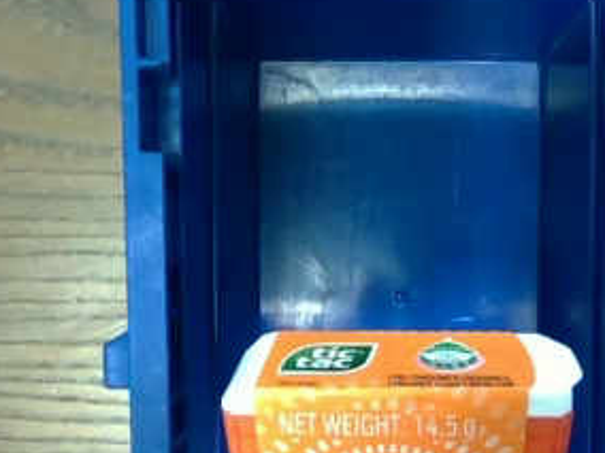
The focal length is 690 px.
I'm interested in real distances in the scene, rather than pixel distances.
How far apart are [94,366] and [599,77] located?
159mm

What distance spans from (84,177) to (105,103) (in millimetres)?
23

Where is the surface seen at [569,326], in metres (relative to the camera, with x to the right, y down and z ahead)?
(0.065, 0.024, 0.159)

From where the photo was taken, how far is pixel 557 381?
0.07 meters

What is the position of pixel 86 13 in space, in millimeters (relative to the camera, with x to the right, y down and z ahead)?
(-62, -61, 215)

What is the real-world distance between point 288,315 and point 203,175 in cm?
6.5

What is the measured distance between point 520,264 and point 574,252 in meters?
0.03

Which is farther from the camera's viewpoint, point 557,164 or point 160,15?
point 557,164

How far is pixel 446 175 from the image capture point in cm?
19.3

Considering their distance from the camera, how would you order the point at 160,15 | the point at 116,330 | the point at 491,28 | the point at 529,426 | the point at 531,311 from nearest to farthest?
the point at 529,426 → the point at 160,15 → the point at 491,28 → the point at 531,311 → the point at 116,330

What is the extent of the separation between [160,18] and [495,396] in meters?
0.09

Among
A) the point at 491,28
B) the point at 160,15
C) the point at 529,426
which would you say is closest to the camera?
the point at 529,426

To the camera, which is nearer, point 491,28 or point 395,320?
point 491,28

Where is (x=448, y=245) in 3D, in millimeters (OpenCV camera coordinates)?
(42, 5, 192)

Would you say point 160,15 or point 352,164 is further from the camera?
point 352,164

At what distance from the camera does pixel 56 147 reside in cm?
21.4

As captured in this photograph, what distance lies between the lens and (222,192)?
157 mm

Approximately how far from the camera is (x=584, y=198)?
0.15m

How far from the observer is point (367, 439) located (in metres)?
0.07

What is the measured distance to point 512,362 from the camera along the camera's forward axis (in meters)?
0.07

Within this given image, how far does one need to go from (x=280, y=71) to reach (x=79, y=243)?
0.08 metres

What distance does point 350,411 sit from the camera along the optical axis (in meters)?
0.07

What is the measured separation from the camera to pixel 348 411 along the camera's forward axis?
2.63 inches
